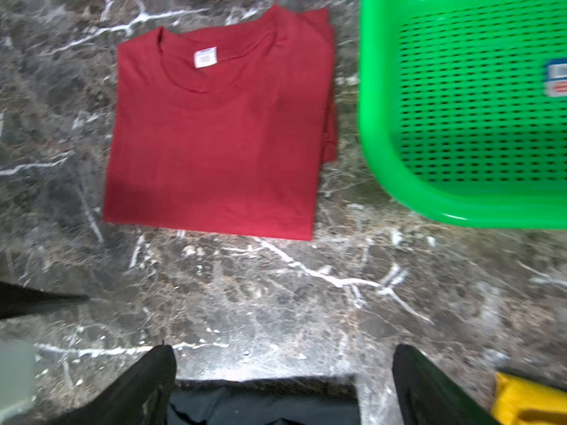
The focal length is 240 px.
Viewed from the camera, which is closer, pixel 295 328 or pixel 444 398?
pixel 444 398

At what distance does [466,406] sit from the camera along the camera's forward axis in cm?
6.3

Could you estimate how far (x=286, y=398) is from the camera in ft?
0.752

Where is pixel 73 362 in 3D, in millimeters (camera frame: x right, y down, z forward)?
(-263, 176, 291)

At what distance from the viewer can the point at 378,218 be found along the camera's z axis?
24.0 centimetres

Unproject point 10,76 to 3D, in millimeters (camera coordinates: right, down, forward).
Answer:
(-451, -210, 391)

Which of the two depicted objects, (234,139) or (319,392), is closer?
(319,392)

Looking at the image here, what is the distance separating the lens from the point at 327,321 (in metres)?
0.237

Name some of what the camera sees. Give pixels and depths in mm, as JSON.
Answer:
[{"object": "red folded tee", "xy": [215, 147], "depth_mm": 281}, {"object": "bright green perforated plastic basket", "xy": [422, 199], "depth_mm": 145}]

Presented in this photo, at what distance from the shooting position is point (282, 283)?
251mm

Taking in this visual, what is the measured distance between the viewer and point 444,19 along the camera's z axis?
250 millimetres

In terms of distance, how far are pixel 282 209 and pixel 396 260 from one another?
121 millimetres

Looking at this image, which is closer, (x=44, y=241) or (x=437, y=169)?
(x=437, y=169)

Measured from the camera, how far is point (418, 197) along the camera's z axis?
0.478ft

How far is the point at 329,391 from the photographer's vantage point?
22.7 centimetres

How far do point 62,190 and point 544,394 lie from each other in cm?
56.6

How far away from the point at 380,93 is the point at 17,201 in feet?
1.645

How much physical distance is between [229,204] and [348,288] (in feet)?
0.495
